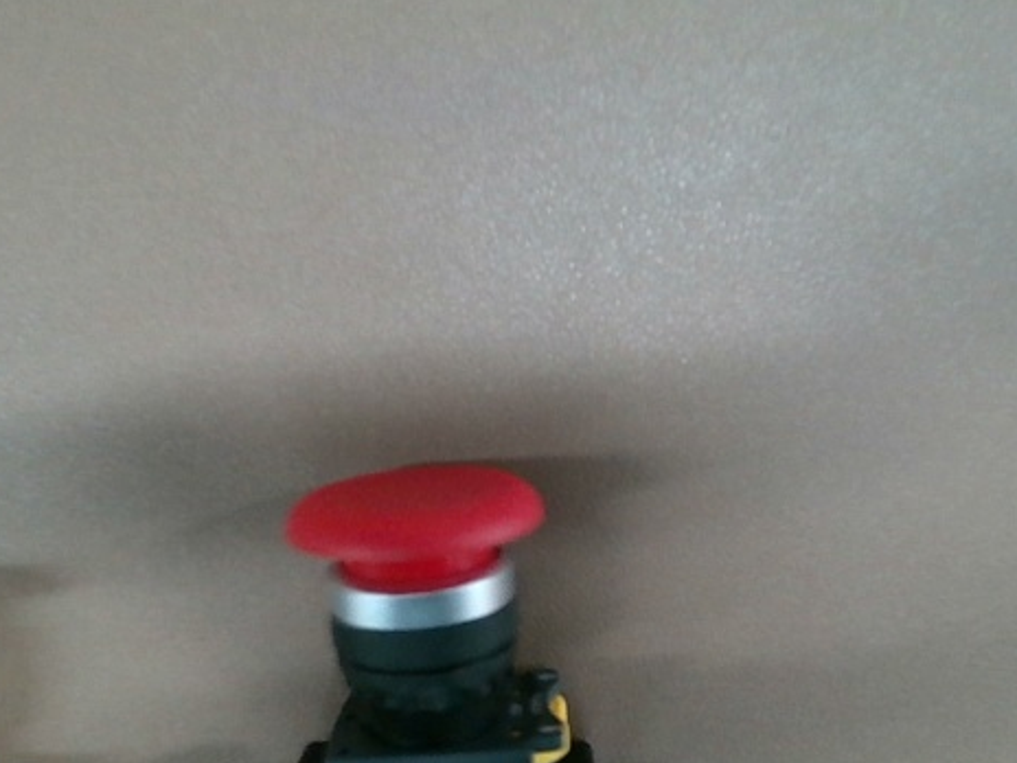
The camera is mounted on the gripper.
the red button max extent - 3.9 cm.
